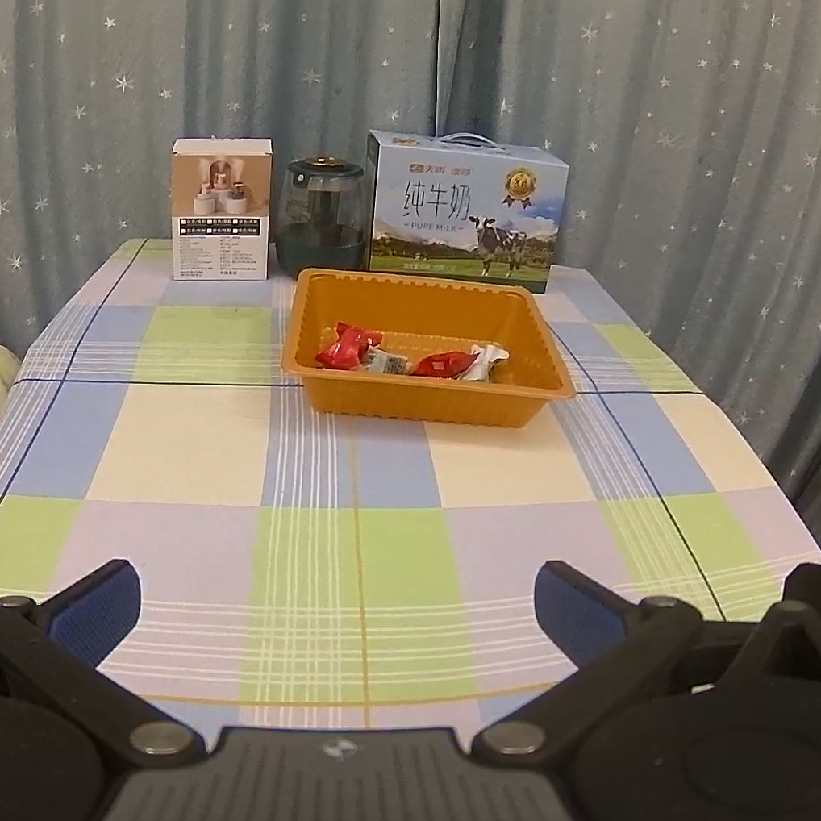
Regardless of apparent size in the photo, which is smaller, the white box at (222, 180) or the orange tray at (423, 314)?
white box
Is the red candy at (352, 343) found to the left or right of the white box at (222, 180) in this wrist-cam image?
right
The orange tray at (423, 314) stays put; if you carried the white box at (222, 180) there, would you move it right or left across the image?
right
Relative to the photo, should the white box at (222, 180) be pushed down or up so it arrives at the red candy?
down
